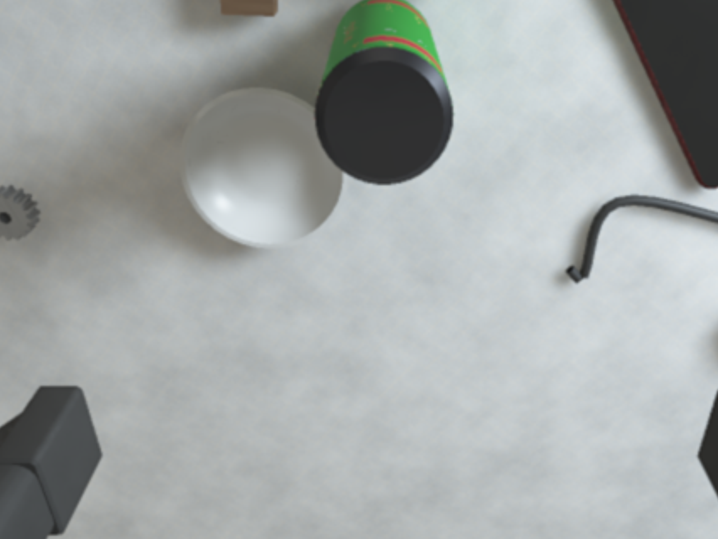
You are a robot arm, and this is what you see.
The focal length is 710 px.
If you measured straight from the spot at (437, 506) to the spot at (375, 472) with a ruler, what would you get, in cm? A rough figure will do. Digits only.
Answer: 6
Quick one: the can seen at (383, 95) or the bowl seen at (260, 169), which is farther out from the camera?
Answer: bowl
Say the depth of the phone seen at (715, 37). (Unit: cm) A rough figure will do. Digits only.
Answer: 37
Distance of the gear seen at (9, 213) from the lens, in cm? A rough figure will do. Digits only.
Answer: 43
